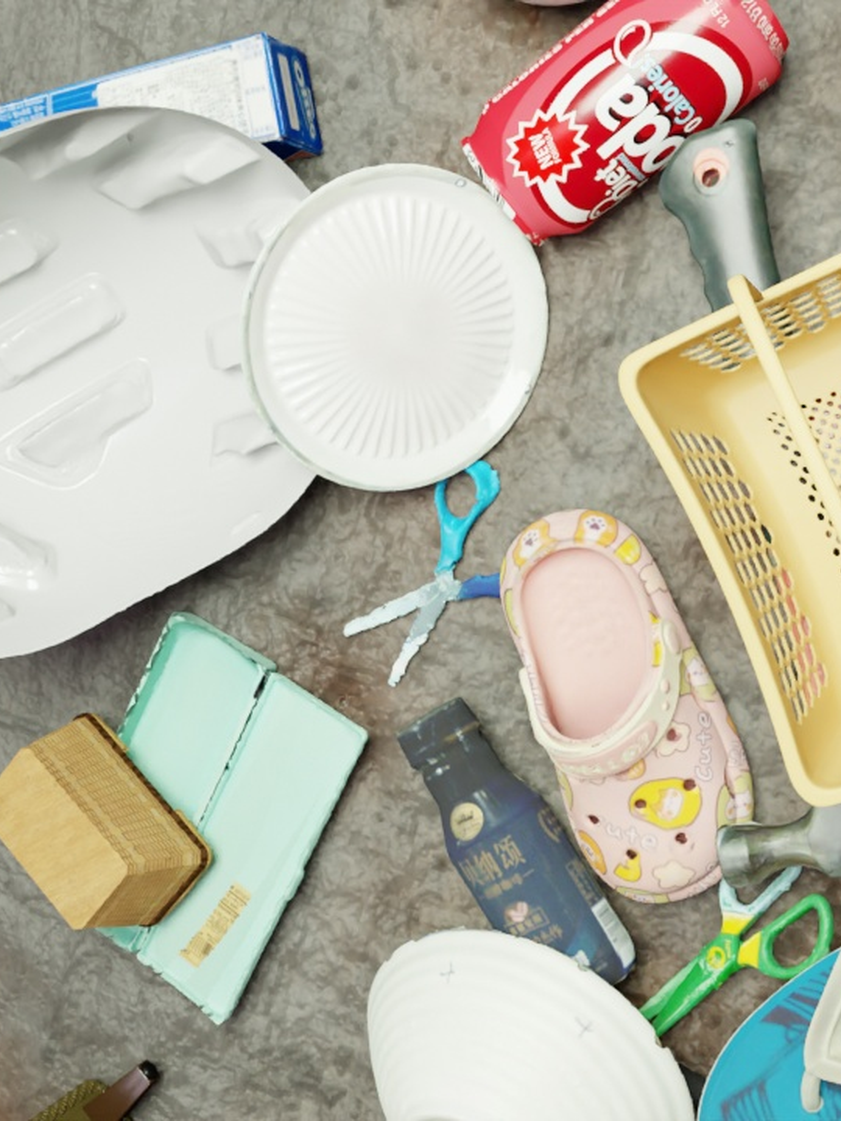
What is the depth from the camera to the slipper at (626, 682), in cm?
67.3
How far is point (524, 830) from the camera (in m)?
0.682
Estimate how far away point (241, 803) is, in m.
0.763
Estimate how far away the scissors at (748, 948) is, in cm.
69.7
